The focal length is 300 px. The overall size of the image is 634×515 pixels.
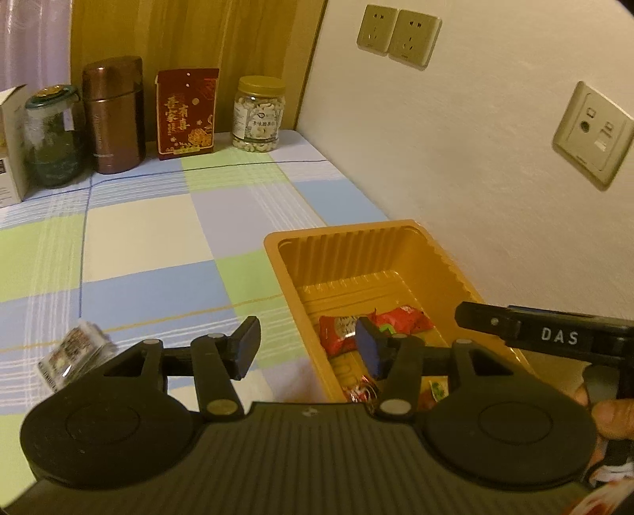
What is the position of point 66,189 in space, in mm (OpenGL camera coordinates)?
(-411, 105, -372)

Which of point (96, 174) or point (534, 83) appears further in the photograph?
point (96, 174)

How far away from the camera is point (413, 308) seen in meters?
0.32

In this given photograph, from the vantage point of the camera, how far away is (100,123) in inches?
14.18

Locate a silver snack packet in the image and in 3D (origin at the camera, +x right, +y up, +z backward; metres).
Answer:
(75, 353), at (-0.212, -0.093, -0.195)

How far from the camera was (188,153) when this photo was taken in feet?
1.62

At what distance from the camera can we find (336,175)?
0.56 meters

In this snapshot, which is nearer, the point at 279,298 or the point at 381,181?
the point at 279,298

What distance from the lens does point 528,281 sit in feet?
0.95

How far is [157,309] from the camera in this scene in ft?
0.91

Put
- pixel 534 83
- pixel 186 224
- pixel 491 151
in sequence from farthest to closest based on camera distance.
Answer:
1. pixel 186 224
2. pixel 491 151
3. pixel 534 83

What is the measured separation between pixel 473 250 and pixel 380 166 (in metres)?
0.21

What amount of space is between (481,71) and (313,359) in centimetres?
38.2

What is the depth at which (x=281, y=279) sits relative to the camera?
10.24 inches

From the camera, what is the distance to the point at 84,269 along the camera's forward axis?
0.29 meters

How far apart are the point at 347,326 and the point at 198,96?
429 mm

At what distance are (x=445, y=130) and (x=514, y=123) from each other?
10.6 centimetres

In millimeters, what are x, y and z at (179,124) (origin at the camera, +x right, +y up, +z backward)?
(-222, 218, -446)
